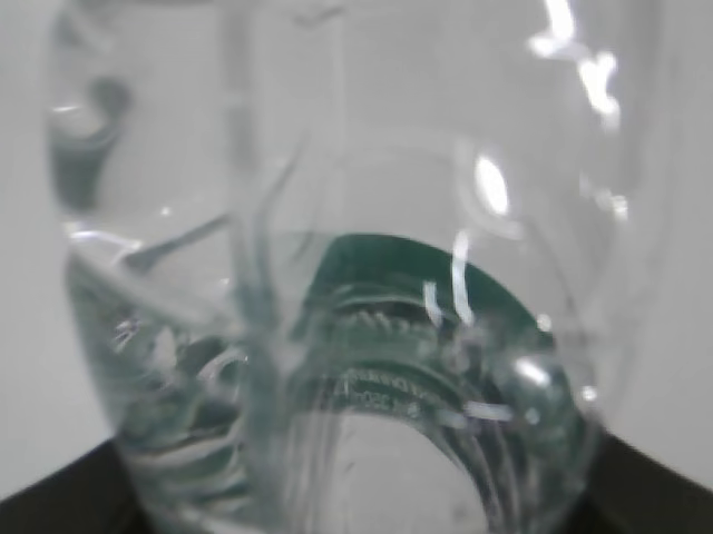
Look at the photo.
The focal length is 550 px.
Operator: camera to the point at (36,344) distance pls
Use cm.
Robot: I'd estimate 30.3 centimeters.
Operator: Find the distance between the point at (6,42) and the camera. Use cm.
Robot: Its depth is about 29.6 centimeters.
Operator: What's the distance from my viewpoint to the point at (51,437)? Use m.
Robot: Roughly 0.305 meters from the viewpoint.
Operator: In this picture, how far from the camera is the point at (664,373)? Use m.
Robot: The camera is 0.300 meters from the point at (664,373).
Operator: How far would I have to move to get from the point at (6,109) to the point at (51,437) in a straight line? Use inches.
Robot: The distance is about 7.1 inches.
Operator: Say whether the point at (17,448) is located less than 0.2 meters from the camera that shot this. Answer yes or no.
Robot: No
